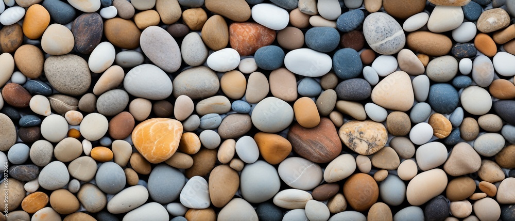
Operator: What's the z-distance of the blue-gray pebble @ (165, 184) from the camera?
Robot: 18.3in
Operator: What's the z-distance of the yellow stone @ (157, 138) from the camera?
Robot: 17.9in
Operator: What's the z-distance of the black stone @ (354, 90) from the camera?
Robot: 18.3in
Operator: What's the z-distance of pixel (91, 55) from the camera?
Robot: 18.1in
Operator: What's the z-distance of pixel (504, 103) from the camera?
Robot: 18.3in
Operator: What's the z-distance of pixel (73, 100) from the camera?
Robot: 18.4in
